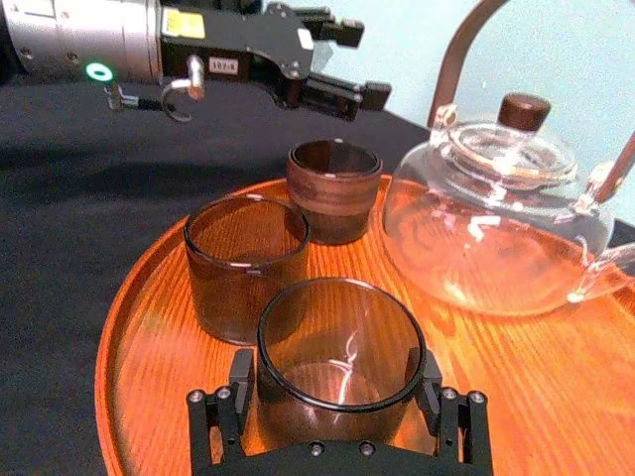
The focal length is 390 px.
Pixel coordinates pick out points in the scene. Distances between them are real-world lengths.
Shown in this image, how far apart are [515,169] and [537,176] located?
12 millimetres

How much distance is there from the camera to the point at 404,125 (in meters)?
0.549

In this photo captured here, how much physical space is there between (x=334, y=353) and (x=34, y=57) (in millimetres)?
237

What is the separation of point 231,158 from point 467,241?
0.281 m

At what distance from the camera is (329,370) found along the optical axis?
0.676 feet

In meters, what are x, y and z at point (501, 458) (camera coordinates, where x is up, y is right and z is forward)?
(-0.097, 0.082, 0.176)

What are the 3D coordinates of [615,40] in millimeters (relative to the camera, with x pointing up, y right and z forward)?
(185, 268, 351)

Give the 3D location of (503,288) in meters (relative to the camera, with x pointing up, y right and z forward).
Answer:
(-0.026, 0.107, 0.225)

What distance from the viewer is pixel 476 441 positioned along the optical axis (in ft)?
0.462

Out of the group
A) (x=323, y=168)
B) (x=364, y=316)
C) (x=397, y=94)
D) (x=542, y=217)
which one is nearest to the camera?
(x=364, y=316)

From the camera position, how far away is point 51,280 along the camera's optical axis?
250mm

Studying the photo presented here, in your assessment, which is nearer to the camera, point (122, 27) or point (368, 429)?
point (368, 429)

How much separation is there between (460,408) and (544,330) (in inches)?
4.89

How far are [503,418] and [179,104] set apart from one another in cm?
53.9

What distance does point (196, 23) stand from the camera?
9.73 inches

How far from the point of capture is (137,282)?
0.766ft

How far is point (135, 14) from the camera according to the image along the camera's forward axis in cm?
22.2

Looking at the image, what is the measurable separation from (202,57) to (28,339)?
19.4 centimetres

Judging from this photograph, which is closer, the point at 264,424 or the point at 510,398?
the point at 264,424

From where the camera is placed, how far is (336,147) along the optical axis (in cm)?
31.4

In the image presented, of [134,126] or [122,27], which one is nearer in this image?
[122,27]

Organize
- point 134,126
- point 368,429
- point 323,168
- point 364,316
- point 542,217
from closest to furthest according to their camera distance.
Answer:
point 368,429
point 364,316
point 542,217
point 323,168
point 134,126

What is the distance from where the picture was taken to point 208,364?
0.667 feet
